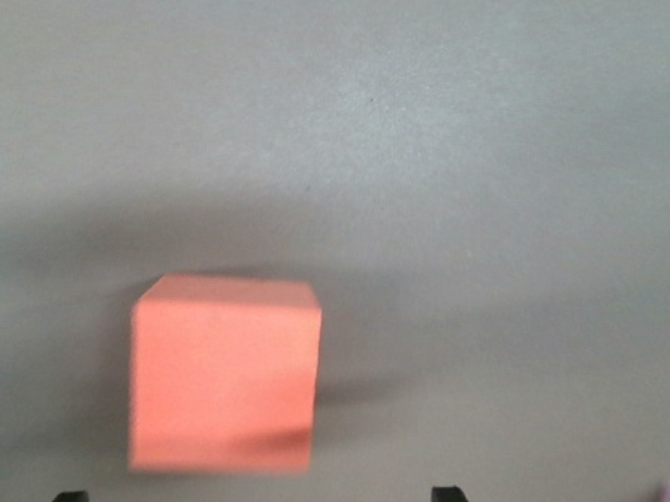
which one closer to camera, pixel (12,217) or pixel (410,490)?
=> Pixel (12,217).
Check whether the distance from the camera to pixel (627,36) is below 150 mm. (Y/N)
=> N.
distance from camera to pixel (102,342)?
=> 245 mm.
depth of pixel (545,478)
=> 280 mm.
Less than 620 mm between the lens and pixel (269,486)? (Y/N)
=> Y.
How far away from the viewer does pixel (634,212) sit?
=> 269 mm.
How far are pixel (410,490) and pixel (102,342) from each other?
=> 159 mm.
